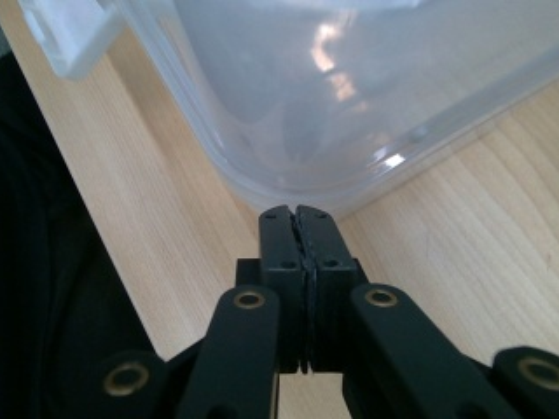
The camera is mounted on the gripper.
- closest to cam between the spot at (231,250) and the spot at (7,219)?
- The nearer one is the spot at (231,250).
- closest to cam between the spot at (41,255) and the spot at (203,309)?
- The nearer one is the spot at (203,309).
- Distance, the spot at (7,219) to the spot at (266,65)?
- That's roughly 8.3 inches.
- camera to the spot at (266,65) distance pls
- Roughly 9.7 inches.
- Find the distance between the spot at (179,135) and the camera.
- The depth is 9.5 inches.
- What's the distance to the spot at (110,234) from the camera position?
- Somewhere near 8.9 inches.
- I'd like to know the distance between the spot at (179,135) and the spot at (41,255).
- Roughly 5.5 inches.
